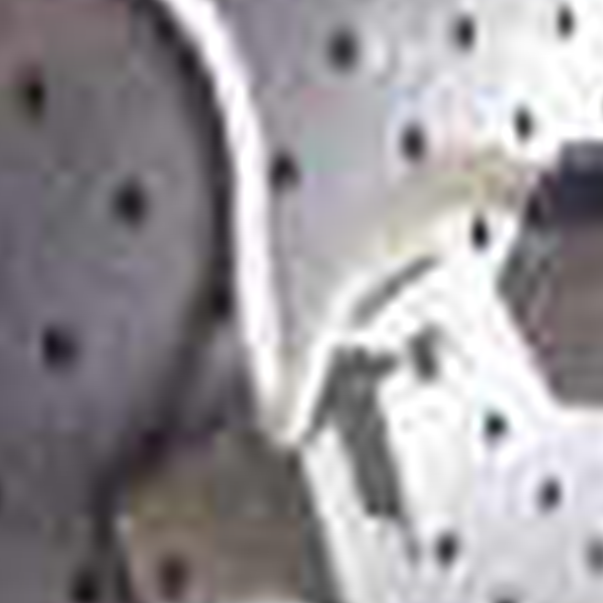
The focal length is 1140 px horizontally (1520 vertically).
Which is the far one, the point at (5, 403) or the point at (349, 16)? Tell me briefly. The point at (349, 16) sits farther back.
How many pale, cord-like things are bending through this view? One, with a sharp bend
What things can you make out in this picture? Pale cable, perforated panels, dark slot, angular grey-brown pieces, dark blue part at the right edge
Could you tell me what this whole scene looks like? This is a blurry close-up of grey and bright white surfaces dotted with small dark holes. A pale cable comes down from the top, bends sharply near the middle and curves away to a dark blue part on the right. Angular grey-brown shapes sit at the bottom and on the right side.
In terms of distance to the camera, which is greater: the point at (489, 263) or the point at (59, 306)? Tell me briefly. Looks like the point at (489, 263).
